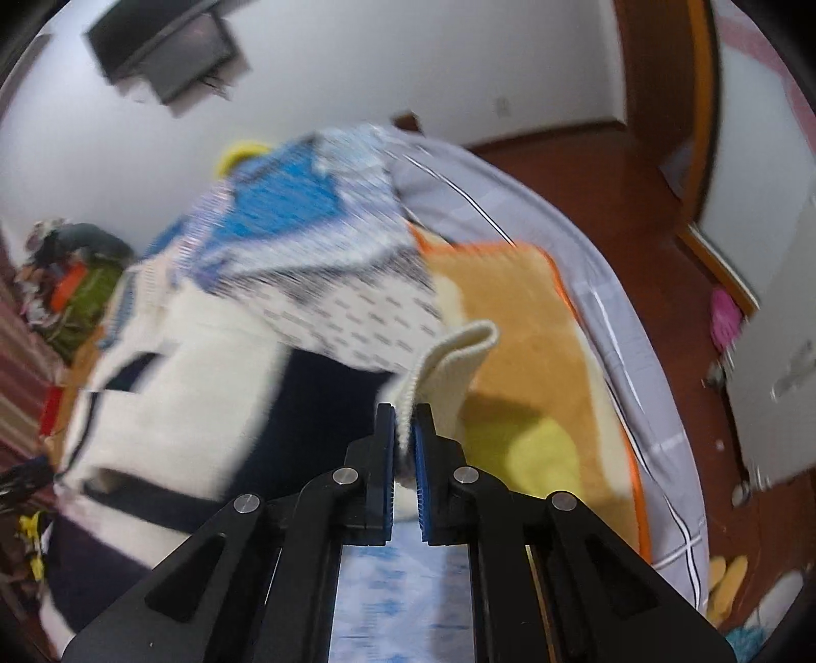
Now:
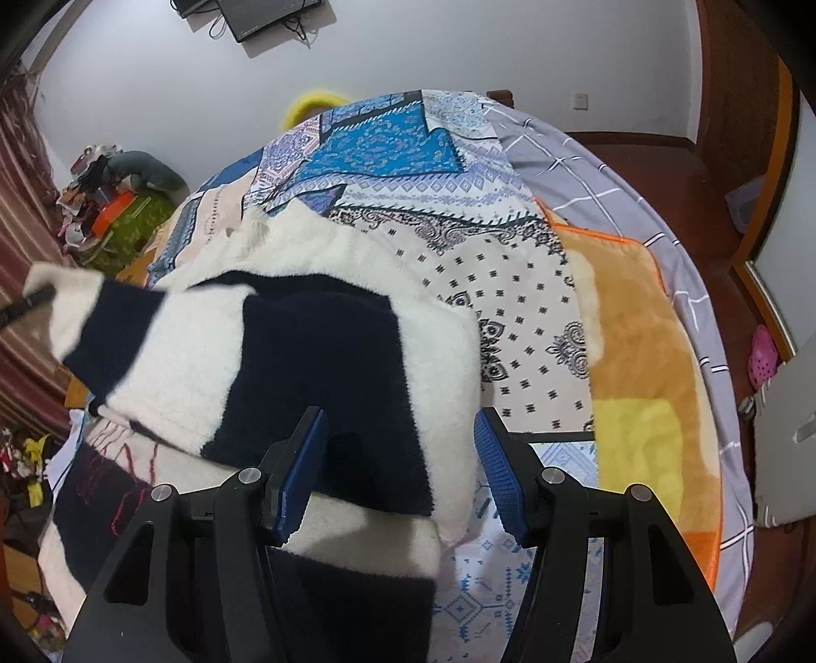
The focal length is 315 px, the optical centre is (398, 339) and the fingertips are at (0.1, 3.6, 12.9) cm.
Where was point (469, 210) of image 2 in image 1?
[338, 255]
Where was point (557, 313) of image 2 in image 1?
[416, 348]
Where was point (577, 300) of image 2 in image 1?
[440, 328]
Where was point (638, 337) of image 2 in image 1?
[514, 354]
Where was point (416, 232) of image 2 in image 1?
[284, 290]
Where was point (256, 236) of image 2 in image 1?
[159, 319]
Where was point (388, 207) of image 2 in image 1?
[264, 269]
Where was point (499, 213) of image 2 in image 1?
[365, 251]
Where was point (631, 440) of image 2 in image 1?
[513, 467]
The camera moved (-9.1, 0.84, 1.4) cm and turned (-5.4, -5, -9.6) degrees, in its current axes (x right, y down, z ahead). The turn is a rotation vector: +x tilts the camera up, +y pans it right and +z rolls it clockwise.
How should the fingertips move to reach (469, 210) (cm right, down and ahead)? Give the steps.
Match in image 1: (338, 255)
Lens distortion: too large to triangulate
Estimated depth ≈ 31.5 cm
Right of the camera ≈ 7.7 cm
Down from the camera ≈ -14.0 cm
Offset = (right, down, depth) - fingertips = (7.7, -14.0, 31.5) - (0.1, 3.6, 12.9) = (7.6, -17.6, 18.6) cm
Is that point where the fingertips would close? no
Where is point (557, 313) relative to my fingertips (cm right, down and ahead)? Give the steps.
Match in image 1: (416, 348)
Lens distortion: too large to triangulate
Estimated depth ≈ 23.4 cm
Right of the camera ≈ 13.0 cm
Down from the camera ≈ -2.1 cm
Offset = (right, down, depth) - fingertips = (13.0, -2.1, 23.4) - (0.1, 3.6, 12.9) = (12.9, -5.7, 10.5) cm
Is that point where the fingertips would close? no
